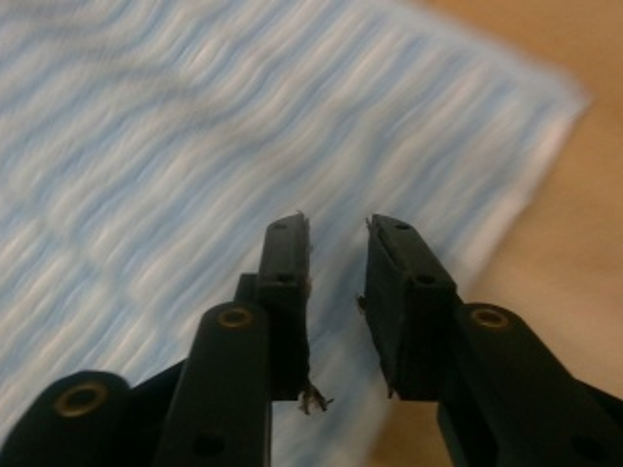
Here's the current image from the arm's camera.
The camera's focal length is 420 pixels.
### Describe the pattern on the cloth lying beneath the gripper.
It has wavy blue and white stripes running diagonally.

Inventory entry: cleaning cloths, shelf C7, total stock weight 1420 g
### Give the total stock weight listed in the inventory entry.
1420 g

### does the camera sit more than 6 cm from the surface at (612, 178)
yes

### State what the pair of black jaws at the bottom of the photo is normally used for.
Gripping and picking up objects

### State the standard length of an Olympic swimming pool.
50 metres

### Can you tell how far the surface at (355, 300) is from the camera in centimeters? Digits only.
11.5

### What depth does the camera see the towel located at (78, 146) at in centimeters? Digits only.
15.3

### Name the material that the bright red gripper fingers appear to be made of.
The gripper fingers are black, not red

